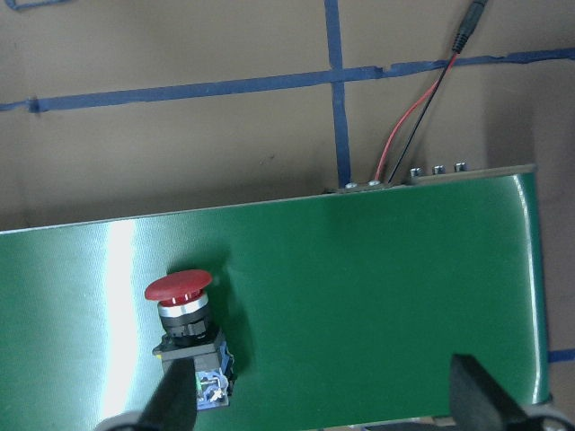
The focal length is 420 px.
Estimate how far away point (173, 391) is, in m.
0.121
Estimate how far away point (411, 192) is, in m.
0.257
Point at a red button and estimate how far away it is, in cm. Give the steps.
Location: (181, 287)
Opposite edges: (145, 296), (211, 280)
Apparent size = sqrt((211 - 145)^2 + (296 - 280)^2) = 68 px
Actual size ≈ 3.9 cm
Distance = focal length * actual size / apparent size = 420 * 3.9 / 68 = 24.1 cm
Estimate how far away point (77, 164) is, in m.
0.326
